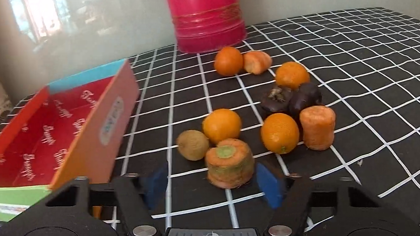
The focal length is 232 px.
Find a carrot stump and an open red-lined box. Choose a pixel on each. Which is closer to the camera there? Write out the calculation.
Carrot stump: pixel (229, 163), depth: about 15.3 cm
Open red-lined box: pixel (51, 130), depth: about 29.1 cm
Depths: 15.3 < 29.1
Closer: carrot stump
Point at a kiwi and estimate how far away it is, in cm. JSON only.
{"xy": [192, 145], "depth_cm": 18.5}
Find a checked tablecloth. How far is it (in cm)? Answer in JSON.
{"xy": [367, 81], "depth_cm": 23.3}
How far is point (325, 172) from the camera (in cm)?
15.1
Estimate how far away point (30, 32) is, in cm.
45.9
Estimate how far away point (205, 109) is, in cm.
26.0
